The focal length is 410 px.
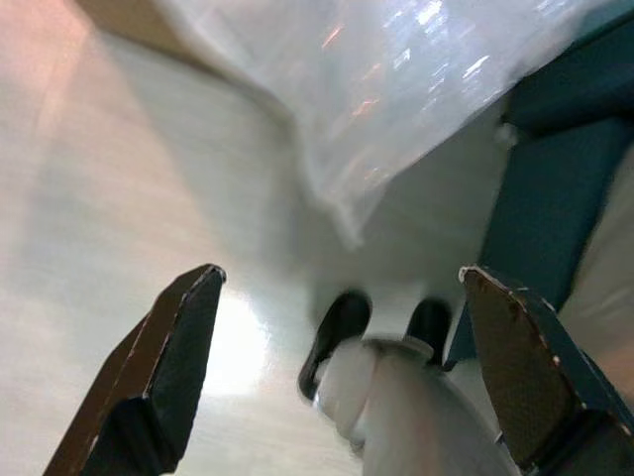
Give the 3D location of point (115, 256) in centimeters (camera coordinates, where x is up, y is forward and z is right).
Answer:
(-3.2, 61.9, -32.1)

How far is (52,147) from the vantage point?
0.611 metres

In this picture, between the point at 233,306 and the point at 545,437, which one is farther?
the point at 233,306

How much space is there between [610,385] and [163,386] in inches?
3.15

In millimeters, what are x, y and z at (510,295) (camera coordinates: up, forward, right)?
(-13, 88, 41)

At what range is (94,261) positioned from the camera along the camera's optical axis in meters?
0.616

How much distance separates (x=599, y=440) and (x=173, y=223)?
24.73 inches

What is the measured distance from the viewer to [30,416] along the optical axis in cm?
61.3

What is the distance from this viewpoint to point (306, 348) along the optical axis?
63.1 cm

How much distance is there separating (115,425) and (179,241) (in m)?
0.594

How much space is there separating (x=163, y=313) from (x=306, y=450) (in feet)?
2.070

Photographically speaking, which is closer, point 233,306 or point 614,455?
point 614,455

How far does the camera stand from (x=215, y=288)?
0.102m

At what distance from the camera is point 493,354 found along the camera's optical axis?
0.094 meters

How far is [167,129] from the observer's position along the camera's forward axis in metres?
0.628

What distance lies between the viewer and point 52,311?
60.6cm

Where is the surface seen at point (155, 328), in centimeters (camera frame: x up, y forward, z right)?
(-1.8, 7.8, -3.3)

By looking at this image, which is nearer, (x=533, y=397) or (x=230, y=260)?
(x=533, y=397)

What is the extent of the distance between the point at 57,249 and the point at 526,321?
69.5cm

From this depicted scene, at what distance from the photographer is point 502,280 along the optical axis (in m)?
0.096

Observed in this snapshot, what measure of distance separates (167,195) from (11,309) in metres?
0.293
